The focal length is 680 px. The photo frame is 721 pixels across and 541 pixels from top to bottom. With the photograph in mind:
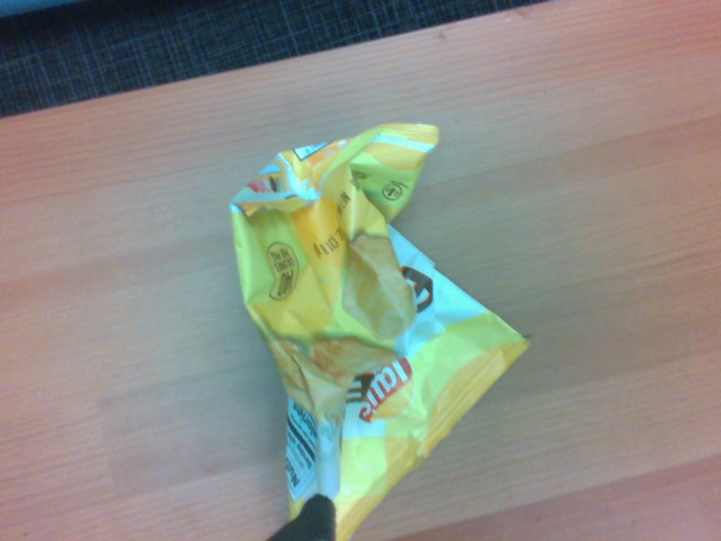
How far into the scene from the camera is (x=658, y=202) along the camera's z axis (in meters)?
0.30

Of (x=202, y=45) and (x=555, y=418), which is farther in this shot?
(x=202, y=45)

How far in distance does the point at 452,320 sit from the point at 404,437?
52 millimetres

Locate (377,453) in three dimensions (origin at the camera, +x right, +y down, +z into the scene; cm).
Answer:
(0.6, 7.2, 26.1)

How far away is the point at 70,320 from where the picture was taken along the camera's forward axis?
0.941 feet

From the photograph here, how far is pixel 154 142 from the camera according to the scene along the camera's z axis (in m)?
0.30

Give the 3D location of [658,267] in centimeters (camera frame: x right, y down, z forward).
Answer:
(13.0, 0.2, 30.1)

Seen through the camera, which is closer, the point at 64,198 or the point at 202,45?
the point at 64,198

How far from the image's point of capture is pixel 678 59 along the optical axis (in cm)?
31.5

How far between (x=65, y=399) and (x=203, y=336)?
6.0 cm

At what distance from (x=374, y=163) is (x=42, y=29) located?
0.34 metres

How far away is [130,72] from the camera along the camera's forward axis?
1.588 ft

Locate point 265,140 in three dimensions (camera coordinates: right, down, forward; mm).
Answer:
(-42, -54, 300)

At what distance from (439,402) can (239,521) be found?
0.316ft

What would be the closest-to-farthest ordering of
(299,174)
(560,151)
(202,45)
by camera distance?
(299,174), (560,151), (202,45)

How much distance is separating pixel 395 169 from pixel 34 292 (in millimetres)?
159

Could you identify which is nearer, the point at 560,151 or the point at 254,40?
the point at 560,151

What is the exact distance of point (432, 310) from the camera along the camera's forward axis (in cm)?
28.2

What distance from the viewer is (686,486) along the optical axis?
0.29 meters

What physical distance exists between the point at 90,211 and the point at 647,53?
25.7cm

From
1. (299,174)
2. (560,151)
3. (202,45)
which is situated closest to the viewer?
(299,174)

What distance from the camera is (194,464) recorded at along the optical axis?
283 mm

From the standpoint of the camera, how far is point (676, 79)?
0.31m
